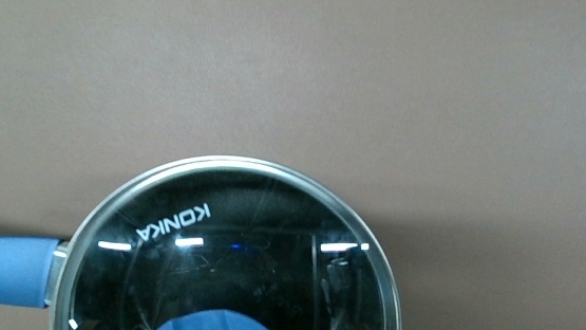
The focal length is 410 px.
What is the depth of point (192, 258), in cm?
19.2
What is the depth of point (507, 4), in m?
0.261
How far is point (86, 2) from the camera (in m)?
0.271
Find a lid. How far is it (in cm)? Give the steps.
Pixel: (242, 235)
Edges: (58, 290), (395, 290)
Span in the image = 395 - 58 = 337 px
Physical span ~ 16.5 cm
Depth = focal length * physical span / span in the image = 410 * 16.5 / 337 = 20.1 cm
